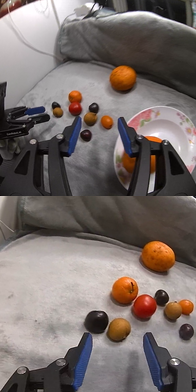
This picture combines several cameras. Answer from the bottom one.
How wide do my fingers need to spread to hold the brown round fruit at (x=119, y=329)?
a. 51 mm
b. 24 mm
b
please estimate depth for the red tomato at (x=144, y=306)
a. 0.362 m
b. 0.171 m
b
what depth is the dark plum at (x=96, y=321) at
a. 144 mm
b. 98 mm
a
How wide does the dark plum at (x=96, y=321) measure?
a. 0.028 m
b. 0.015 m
a
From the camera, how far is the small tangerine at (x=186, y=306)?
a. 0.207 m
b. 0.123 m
a
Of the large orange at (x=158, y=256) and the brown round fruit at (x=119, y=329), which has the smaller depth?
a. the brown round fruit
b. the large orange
a
